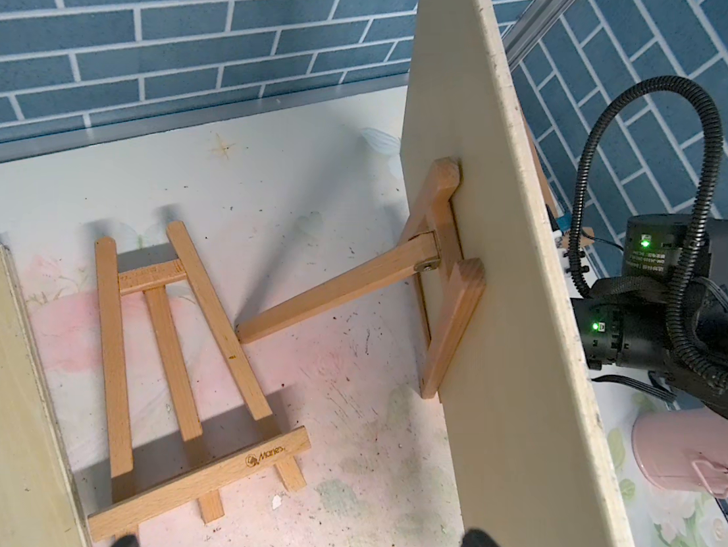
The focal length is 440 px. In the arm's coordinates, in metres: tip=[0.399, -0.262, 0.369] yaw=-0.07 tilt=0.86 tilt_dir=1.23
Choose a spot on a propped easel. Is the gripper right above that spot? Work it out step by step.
Propped easel: pixel (199, 485)
Going straight down, the gripper lands at: (193, 479)
Gap right in the image ≈ 0.005 m
Gap up in the image ≈ -0.005 m
Image right, in the arm's axes = (cos(yaw), sin(yaw)) = (cos(-0.07), sin(-0.07)) = (0.998, -0.070)
Image up, in the arm's axes = (-sin(yaw), cos(yaw)) = (0.070, 0.998)
Move = gap right × image right + gap up × image up = 0.005 × (0.998, -0.070) + (-0.005) × (0.070, 0.998) = (0.005, -0.005) m
Goal = tip + move = (0.399, -0.262) + (0.005, -0.005) = (0.404, -0.267) m
Distance to move = √(0.005² + (-0.005)²) = 0.007 m
Lined up (within 0.02 m)? 0.007 < 0.02, so yes
